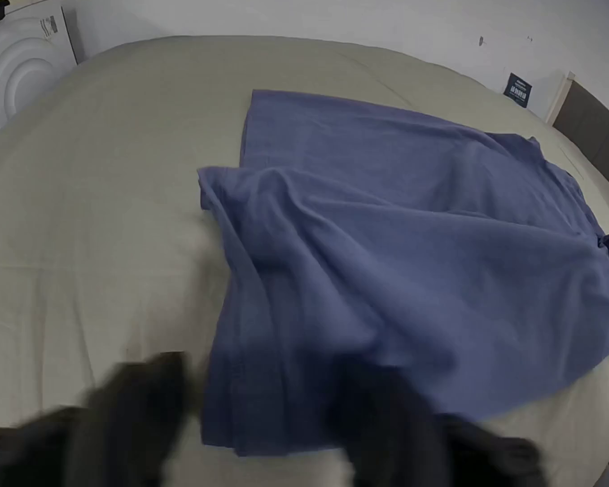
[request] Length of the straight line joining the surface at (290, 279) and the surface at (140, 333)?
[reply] 3.5 inches.
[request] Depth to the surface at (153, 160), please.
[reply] 7.2 inches.
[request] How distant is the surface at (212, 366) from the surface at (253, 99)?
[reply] 10.5 inches.
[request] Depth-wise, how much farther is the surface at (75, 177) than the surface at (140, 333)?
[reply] 2.3 inches.
